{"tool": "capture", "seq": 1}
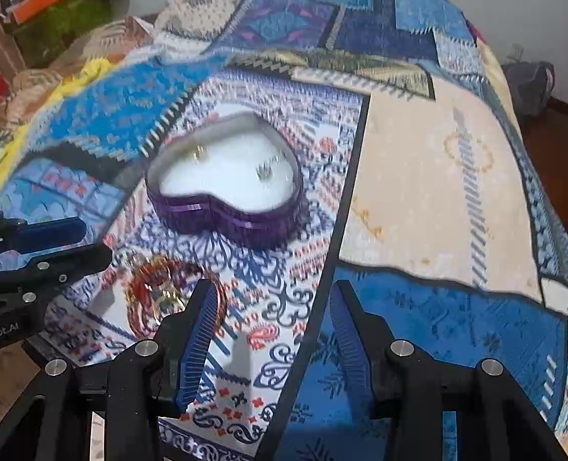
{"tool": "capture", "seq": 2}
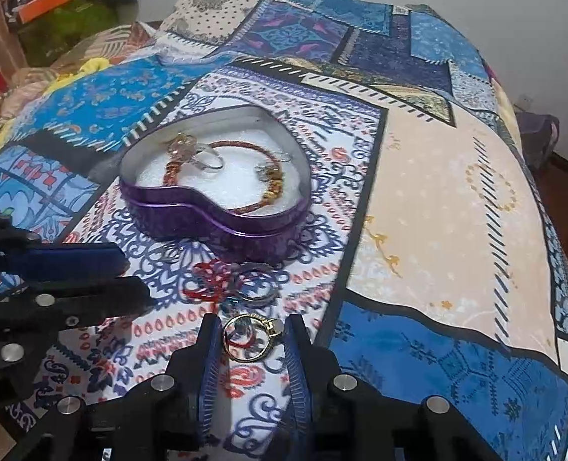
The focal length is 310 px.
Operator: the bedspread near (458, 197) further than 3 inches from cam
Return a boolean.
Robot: True
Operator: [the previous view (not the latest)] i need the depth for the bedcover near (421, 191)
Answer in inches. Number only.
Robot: 8.8
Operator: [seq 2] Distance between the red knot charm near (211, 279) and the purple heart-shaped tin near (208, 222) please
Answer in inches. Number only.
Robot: 1.1
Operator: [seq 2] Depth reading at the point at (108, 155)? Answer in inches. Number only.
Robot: 7.9
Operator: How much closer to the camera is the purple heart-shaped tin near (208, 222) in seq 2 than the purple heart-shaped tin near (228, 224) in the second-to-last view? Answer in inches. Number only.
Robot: 1.8
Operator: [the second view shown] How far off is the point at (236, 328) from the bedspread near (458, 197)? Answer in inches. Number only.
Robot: 7.2
